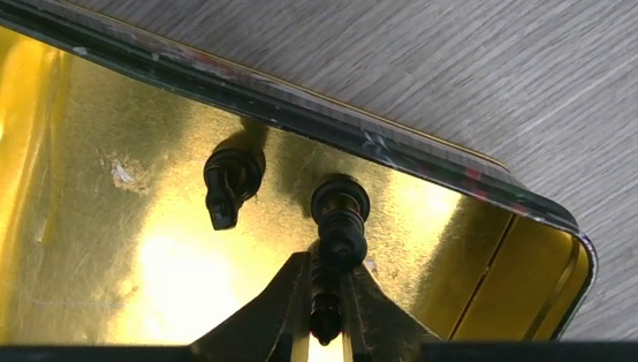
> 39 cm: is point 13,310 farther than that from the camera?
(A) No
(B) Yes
(A) No
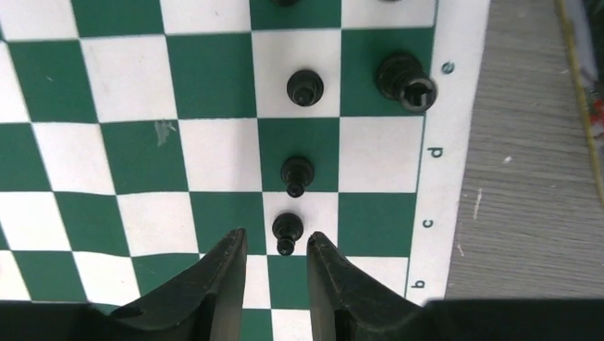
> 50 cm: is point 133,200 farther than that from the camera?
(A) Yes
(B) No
(B) No
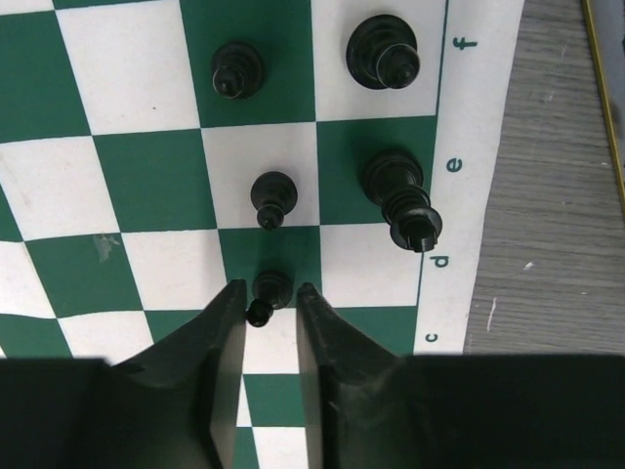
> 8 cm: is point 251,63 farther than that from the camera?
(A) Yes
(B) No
(A) Yes
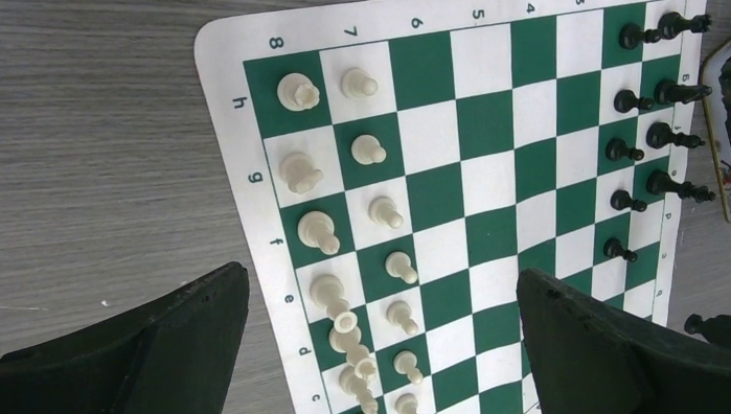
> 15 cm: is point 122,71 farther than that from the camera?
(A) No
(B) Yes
(B) Yes
